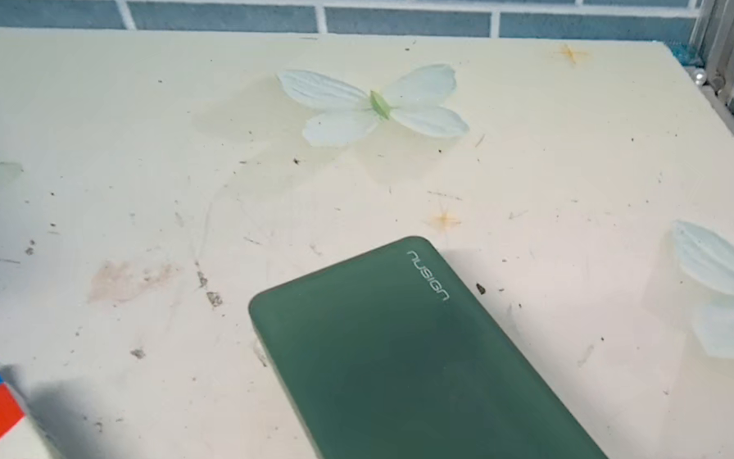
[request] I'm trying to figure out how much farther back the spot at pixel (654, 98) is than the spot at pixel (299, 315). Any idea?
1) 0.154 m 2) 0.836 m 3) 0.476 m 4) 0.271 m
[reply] 1
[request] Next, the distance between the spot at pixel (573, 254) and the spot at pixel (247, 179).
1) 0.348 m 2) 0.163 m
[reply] 2
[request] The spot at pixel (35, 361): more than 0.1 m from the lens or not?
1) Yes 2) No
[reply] 1
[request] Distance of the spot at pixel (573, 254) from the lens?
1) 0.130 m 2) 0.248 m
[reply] 2
